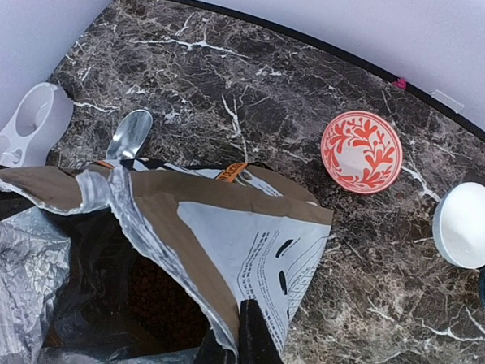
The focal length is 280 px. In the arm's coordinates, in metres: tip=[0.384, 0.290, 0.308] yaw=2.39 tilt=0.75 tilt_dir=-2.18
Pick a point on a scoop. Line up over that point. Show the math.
Scoop: pixel (132, 132)
Spot straight below the gripper: (266, 267)
Offset right in the picture ~ -0.200 m
Offset up in the picture ~ 0.198 m
Picture right, in the arm's axes = (cos(yaw), sin(yaw)) = (cos(2.39), sin(2.39)) = (-0.731, 0.683)
Picture up, in the arm's axes = (-sin(yaw), cos(yaw)) = (-0.683, -0.731)
Move = offset right * picture right + offset up * picture up = -0.200 * (-0.731, 0.683) + 0.198 * (-0.683, -0.731) = (0.011, -0.281) m
Target = tip + move = (0.384, 0.290) + (0.011, -0.281) = (0.395, 0.009) m
Length of the move = sqrt(0.011**2 + (-0.281)**2) = 0.281 m
Lined up before moving (within 0.02 m)? 0.281 >= 0.02, so no
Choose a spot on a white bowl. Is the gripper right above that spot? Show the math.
White bowl: pixel (467, 222)
Spot straight below the gripper: (266, 267)
Offset right in the picture ~ 0.306 m
Offset up in the picture ~ 0.037 m
Picture right, in the arm's axes = (cos(yaw), sin(yaw)) = (cos(2.39), sin(2.39)) = (-0.731, 0.683)
Picture up, in the arm's axes = (-sin(yaw), cos(yaw)) = (-0.683, -0.731)
Move = offset right * picture right + offset up * picture up = 0.306 * (-0.731, 0.683) + 0.037 * (-0.683, -0.731) = (-0.249, 0.182) m
Target = tip + move = (0.384, 0.290) + (-0.249, 0.182) = (0.135, 0.472) m
Length of the move = sqrt((-0.249)**2 + 0.182**2) = 0.308 m
Lined up (within 0.02 m)? 0.308 >= 0.02, so no
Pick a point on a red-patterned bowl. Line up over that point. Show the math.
Red-patterned bowl: pixel (361, 148)
Spot straight below the gripper: (266, 267)
Offset right in the picture ~ 0.145 m
Offset up in the picture ~ 0.163 m
Picture right, in the arm's axes = (cos(yaw), sin(yaw)) = (cos(2.39), sin(2.39)) = (-0.731, 0.683)
Picture up, in the arm's axes = (-sin(yaw), cos(yaw)) = (-0.683, -0.731)
Move = offset right * picture right + offset up * picture up = 0.145 * (-0.731, 0.683) + 0.163 * (-0.683, -0.731) = (-0.217, -0.020) m
Target = tip + move = (0.384, 0.290) + (-0.217, -0.020) = (0.167, 0.270) m
Length of the move = sqrt((-0.217)**2 + (-0.020)**2) = 0.218 m
Lined up before moving (within 0.02 m)? 0.218 >= 0.02, so no
